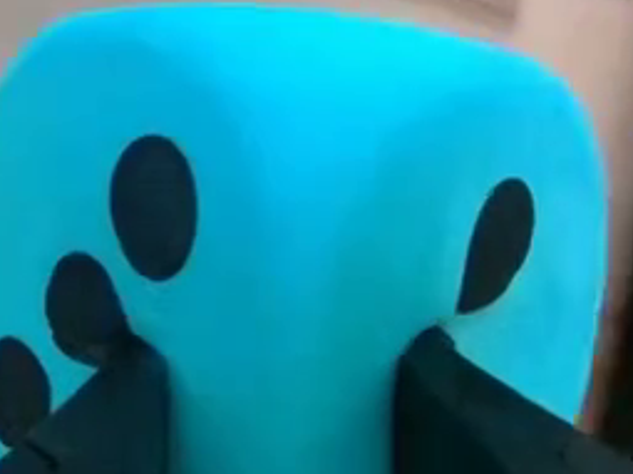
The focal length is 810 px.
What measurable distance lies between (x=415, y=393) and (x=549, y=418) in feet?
0.048

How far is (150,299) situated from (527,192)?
0.053 metres

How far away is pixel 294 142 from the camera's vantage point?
3.65 inches

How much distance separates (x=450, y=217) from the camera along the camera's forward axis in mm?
104

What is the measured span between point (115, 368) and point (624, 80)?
185mm

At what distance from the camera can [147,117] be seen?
0.100 metres

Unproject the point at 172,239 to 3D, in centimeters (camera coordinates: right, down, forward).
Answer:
(-1.8, 0.0, 9.8)

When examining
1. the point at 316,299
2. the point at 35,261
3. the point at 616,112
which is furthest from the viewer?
the point at 616,112

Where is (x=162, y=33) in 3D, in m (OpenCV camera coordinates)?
(-0.019, -0.025, 0.098)

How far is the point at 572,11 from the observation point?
224 millimetres

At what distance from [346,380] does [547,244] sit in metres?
0.041

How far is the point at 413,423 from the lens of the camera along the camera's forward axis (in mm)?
91

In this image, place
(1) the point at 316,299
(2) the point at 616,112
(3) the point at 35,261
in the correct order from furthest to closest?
(2) the point at 616,112
(3) the point at 35,261
(1) the point at 316,299

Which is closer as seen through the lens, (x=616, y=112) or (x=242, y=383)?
(x=242, y=383)

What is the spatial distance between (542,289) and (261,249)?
48mm

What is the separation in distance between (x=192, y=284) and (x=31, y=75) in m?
0.041

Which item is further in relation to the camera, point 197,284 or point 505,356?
point 505,356

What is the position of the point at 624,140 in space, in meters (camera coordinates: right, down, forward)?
(0.083, -0.026, 0.234)

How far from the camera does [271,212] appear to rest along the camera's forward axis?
0.092m

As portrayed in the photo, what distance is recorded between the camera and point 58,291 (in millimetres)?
110

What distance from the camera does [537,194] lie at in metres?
0.117

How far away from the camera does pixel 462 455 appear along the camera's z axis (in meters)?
0.079

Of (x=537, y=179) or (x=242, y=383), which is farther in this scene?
(x=537, y=179)
